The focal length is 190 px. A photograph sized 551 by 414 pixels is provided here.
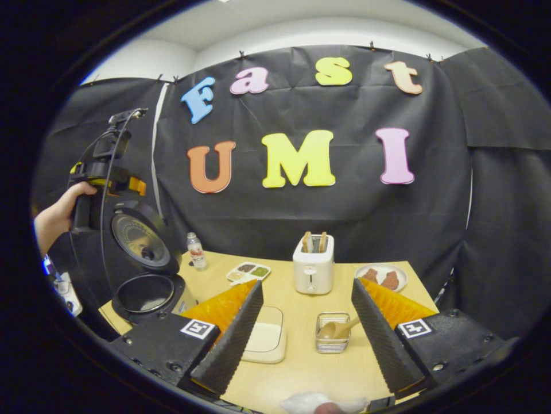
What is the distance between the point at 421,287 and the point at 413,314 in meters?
0.625

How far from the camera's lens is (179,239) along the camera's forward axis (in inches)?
43.77

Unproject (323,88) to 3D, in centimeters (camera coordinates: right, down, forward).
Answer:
(21.6, -70.7, 76.1)

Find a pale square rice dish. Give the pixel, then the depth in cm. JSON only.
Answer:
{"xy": [266, 338], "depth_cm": 36.6}

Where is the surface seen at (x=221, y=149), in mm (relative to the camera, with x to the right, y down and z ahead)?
(-309, -358, 968)

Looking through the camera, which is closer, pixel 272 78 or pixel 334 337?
pixel 334 337

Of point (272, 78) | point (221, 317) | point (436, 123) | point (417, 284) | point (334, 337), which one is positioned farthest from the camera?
point (272, 78)

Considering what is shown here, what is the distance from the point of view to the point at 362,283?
121 millimetres

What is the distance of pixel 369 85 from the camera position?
26.60 inches

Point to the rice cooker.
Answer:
[146, 296]

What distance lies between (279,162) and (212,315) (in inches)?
34.30

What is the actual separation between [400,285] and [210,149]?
118.0cm

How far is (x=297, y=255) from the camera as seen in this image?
57.3cm

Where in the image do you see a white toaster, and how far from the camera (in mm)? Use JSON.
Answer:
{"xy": [313, 268], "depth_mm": 529}

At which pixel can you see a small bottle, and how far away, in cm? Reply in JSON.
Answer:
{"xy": [197, 252], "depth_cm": 77.2}

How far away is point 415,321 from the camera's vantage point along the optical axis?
0.053 m

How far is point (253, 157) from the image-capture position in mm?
925

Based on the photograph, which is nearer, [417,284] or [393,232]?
[417,284]

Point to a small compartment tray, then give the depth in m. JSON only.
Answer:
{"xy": [248, 271], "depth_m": 0.745}

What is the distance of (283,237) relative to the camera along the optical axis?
0.932m

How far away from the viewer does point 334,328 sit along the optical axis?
0.302 m

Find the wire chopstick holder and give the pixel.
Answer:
(333,336)

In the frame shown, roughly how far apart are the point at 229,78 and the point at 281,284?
52.33 inches
